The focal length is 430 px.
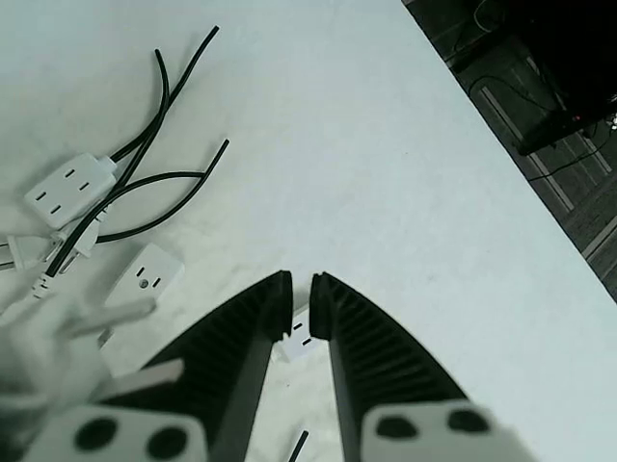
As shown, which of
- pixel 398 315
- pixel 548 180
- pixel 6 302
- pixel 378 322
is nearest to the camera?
pixel 378 322

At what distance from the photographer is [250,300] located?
0.380 ft

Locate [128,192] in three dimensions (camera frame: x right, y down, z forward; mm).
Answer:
(-129, -26, 297)

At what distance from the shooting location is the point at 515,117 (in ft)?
4.579

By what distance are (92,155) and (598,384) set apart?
442 millimetres

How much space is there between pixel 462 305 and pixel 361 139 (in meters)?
0.161

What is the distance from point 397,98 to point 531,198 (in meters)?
0.157

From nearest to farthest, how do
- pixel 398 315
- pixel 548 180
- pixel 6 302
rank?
pixel 6 302, pixel 398 315, pixel 548 180

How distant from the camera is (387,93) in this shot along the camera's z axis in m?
0.386

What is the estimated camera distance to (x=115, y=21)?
1.062 ft

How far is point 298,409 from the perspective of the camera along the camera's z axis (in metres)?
0.299

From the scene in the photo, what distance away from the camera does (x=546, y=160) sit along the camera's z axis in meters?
1.392

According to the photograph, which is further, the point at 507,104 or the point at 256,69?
the point at 507,104

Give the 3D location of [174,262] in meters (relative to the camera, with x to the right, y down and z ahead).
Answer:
(-0.097, 0.021, 0.293)

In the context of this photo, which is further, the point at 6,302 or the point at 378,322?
the point at 6,302

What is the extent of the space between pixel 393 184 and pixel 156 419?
312mm

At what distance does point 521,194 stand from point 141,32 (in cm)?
35.0

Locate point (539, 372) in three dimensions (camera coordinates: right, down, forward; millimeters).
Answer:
(183, 117, 361)

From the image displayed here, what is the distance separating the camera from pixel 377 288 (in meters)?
0.337

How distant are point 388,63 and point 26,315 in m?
0.340

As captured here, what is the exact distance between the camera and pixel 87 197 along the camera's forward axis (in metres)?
0.277

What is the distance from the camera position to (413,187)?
1.213 feet

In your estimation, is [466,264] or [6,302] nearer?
[6,302]
